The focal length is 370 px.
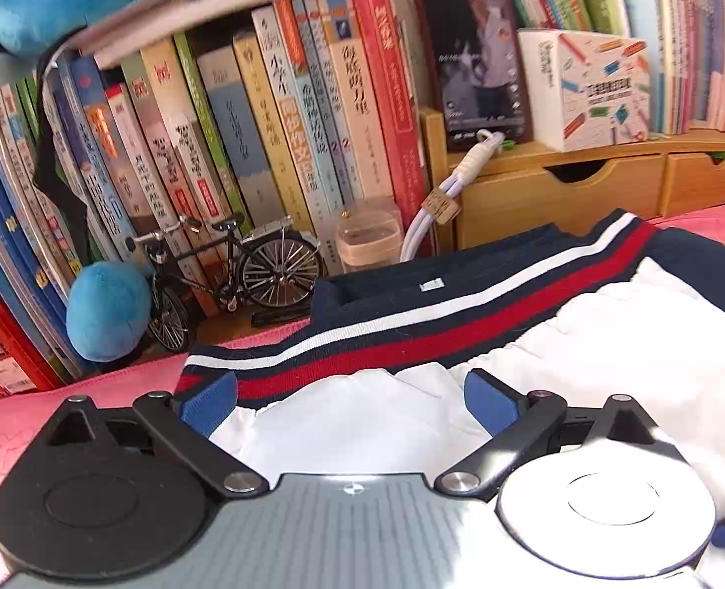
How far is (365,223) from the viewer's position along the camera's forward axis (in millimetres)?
267

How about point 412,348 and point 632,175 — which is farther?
point 632,175

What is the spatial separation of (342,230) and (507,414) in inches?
7.70

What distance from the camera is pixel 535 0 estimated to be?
22.2 cm

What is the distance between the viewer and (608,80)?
0.20 m

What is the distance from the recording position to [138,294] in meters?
0.23

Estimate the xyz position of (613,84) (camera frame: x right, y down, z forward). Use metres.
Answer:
(0.197, -0.161, 0.206)

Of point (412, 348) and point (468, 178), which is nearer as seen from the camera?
point (412, 348)

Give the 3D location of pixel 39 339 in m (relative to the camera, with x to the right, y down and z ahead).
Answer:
(-0.278, 0.042, 0.229)

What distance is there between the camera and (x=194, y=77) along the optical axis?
0.20 m

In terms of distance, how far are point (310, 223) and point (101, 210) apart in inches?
6.40

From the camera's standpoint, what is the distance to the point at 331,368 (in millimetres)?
192

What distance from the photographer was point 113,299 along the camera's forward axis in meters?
0.21

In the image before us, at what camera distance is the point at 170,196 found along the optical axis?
23.9 cm

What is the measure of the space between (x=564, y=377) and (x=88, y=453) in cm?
18.6

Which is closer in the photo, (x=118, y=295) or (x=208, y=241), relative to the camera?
(x=118, y=295)

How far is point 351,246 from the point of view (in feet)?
0.84

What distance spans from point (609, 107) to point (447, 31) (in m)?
0.14

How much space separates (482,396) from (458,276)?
119 millimetres

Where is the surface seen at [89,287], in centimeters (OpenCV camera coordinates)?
(-18.6, -0.4, 20.3)

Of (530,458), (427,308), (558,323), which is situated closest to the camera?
(530,458)

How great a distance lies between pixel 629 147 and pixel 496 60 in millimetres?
138

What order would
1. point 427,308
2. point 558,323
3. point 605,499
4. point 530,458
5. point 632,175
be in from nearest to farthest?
1. point 605,499
2. point 530,458
3. point 558,323
4. point 427,308
5. point 632,175
